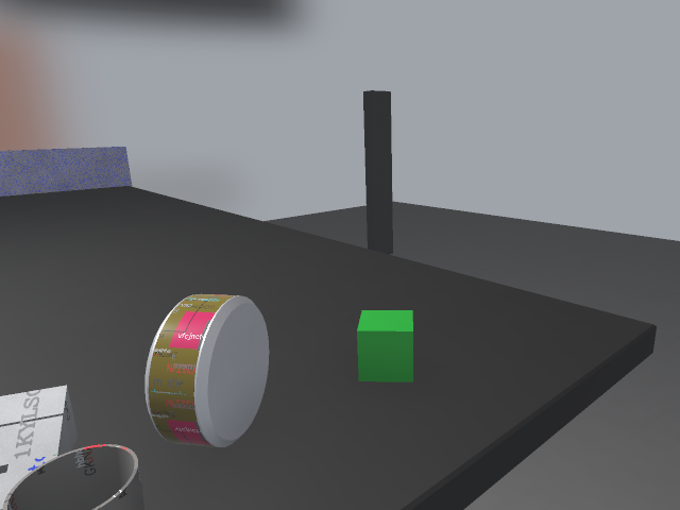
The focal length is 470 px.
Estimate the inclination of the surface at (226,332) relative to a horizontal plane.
90°
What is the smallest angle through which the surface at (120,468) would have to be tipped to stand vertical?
2°
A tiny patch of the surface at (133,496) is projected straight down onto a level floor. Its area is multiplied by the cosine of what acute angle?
89°
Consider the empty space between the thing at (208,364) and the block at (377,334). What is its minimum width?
0.061 m
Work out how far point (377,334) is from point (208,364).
0.126 m
